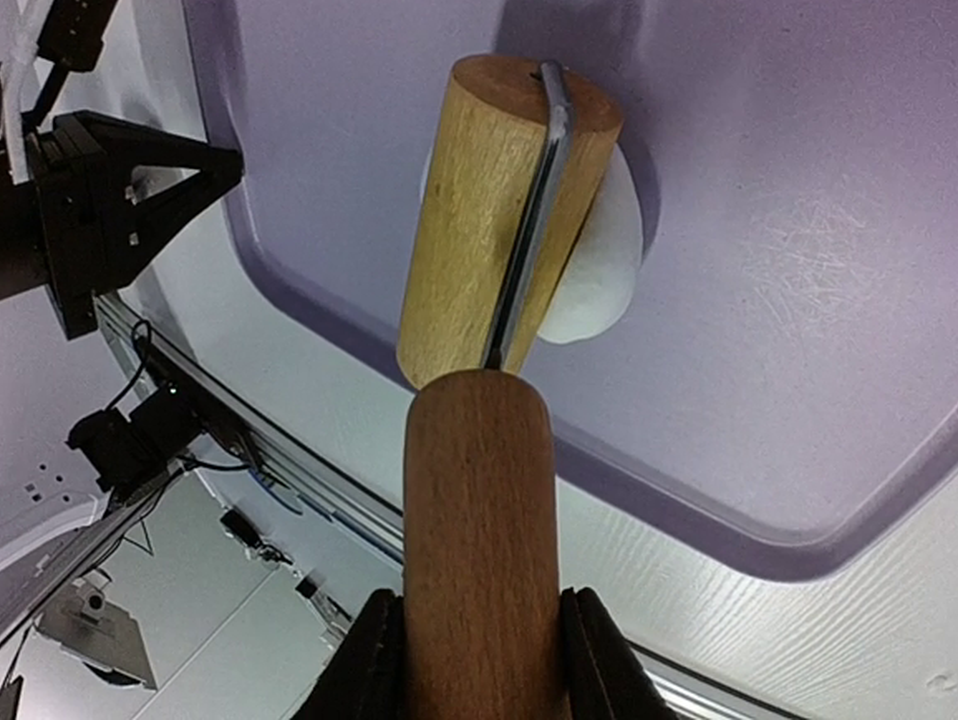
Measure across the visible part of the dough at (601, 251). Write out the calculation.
Physical size: about 1.5 cm
Edge pixels: (578, 242), (638, 267)
Size in pixels = sqrt((638 - 578)^2 + (267 - 242)^2) = 65 px
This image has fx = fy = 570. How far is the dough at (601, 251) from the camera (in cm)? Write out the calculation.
Distance = focal length * physical size / size in pixels = 570 * 1.5 / 65 = 13.2 cm
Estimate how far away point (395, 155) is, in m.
0.164
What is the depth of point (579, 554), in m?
0.267
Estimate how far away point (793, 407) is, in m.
0.141
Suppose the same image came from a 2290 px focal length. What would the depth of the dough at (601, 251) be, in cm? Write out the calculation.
Distance = focal length * physical size / size in pixels = 2290 * 1.5 / 65 = 52.8 cm
